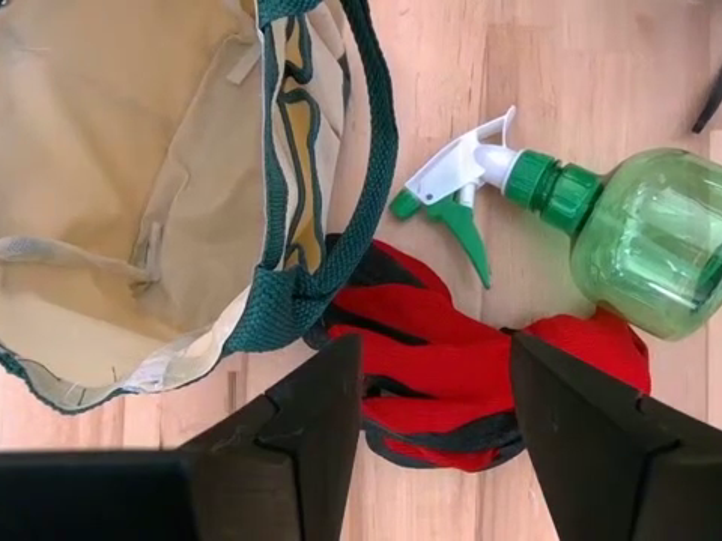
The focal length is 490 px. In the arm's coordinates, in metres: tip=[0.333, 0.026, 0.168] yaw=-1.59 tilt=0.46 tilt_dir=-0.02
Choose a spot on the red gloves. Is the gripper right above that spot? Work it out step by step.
Red gloves: at (436, 361)
Where the gripper would land: (417, 345)
Error right in the picture ≈ 0.008 m
Error up in the picture ≈ -0.008 m
Picture right, in the arm's axes = (cos(yaw), sin(yaw)) = (cos(-1.59), sin(-1.59)) = (-0.019, -1.000)
Picture up, in the arm's axes = (-sin(yaw), cos(yaw)) = (1.000, -0.019)
Move = error right · picture right + error up · picture up = 0.008 · (-0.019, -1.000) + (-0.008) · (1.000, -0.019) = (-0.008, -0.008) m
Target = tip + move = (0.333, 0.026) + (-0.008, -0.008) = (0.325, 0.018) m
Distance to move = √((-0.008)² + (-0.008)²) = 0.011 m
Lined up (within 0.02 m)? 0.011 < 0.02, so yes
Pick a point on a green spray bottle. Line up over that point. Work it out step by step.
Green spray bottle: at (647, 226)
Where the gripper would land: (417, 345)
Error right in the picture ≈ 0.107 m
Error up in the picture ≈ 0.054 m
Picture right, in the arm's axes = (cos(yaw), sin(yaw)) = (cos(-1.59), sin(-1.59)) = (-0.019, -1.000)
Picture up, in the arm's axes = (-sin(yaw), cos(yaw)) = (1.000, -0.019)
Move = error right · picture right + error up · picture up = 0.107 · (-0.019, -1.000) + 0.054 · (1.000, -0.019) = (0.052, -0.108) m
Target = tip + move = (0.333, 0.026) + (0.052, -0.108) = (0.385, -0.082) m
Distance to move = √(0.052² + (-0.108)²) = 0.120 m
Already lined up (within 0.02 m)? 0.120 ≥ 0.02, so no
